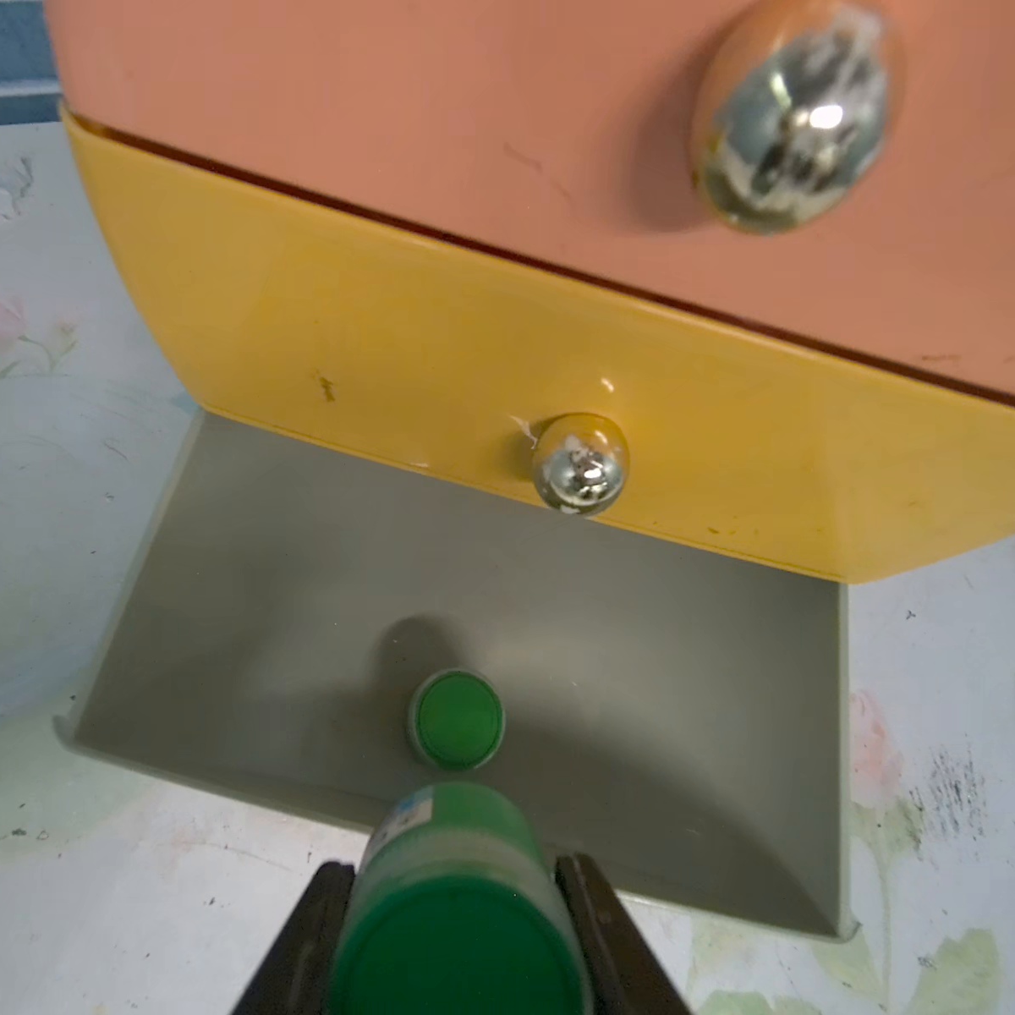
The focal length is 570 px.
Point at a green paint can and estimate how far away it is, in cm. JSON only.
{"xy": [455, 935], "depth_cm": 7.4}
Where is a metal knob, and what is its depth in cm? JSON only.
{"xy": [579, 456], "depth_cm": 12.7}
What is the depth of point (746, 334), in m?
0.102
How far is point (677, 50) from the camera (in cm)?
6.9
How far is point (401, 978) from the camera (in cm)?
7.2
